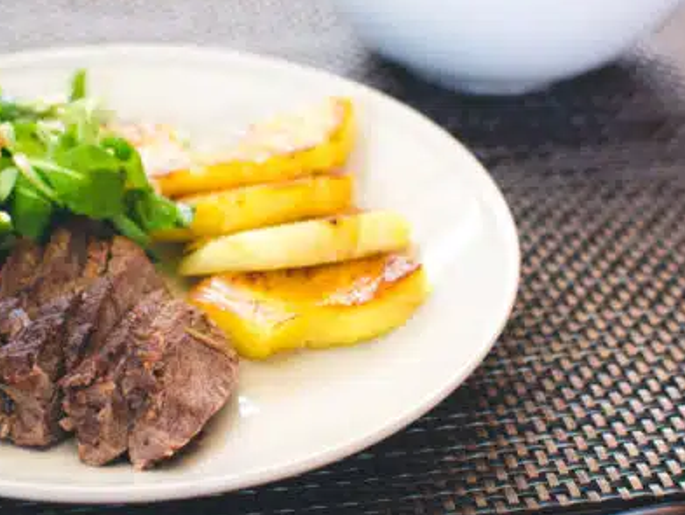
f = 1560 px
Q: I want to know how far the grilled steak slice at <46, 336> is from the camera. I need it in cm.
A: 48.4 cm.
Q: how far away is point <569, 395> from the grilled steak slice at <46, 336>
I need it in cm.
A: 17.9 cm.
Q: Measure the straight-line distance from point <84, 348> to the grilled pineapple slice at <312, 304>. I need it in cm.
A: 8.1 cm.
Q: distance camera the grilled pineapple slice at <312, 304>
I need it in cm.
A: 52.5 cm.
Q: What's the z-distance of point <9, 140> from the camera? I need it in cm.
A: 55.7 cm.
